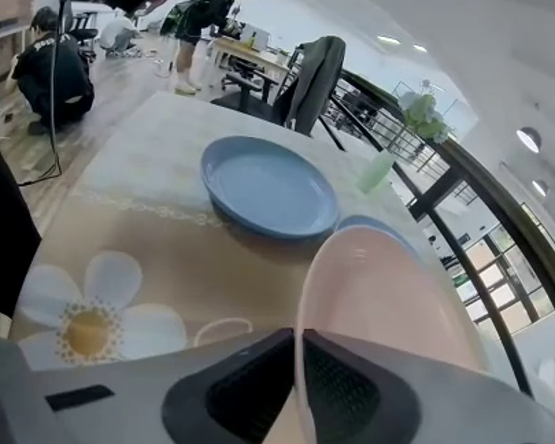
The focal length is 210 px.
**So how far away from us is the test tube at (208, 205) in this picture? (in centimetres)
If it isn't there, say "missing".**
missing

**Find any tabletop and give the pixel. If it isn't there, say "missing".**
(139, 241)

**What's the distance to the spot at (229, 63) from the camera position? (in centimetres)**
~268.2 centimeters.

